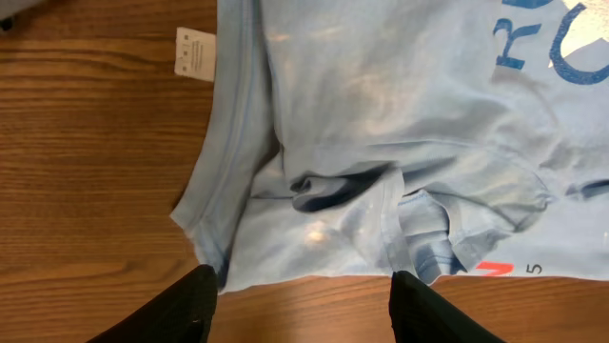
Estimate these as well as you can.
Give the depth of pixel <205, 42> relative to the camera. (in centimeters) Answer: Pixel <205, 42> sits about 17.7cm away.
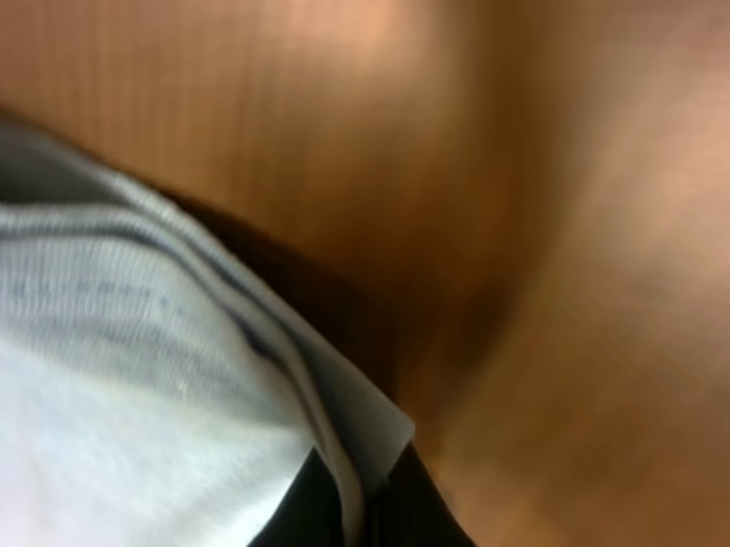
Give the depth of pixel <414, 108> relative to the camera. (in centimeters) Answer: Pixel <414, 108> sits about 6.1cm away.
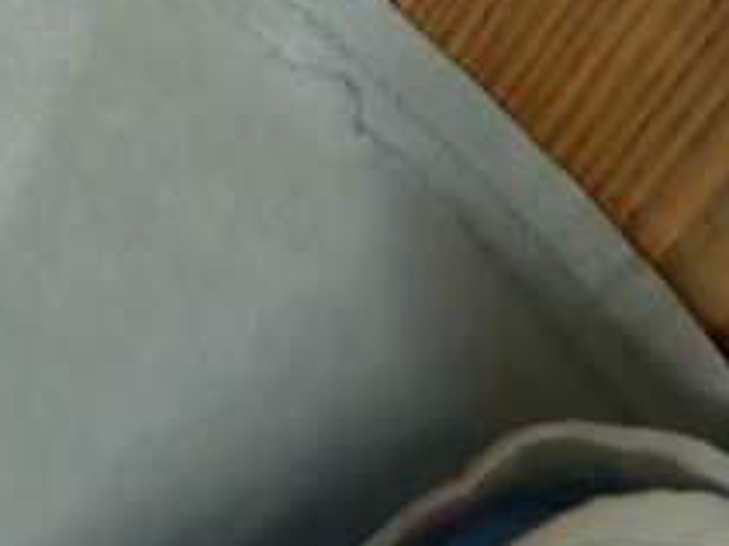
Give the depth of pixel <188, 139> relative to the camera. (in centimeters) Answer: Pixel <188, 139> sits about 16.7cm away.
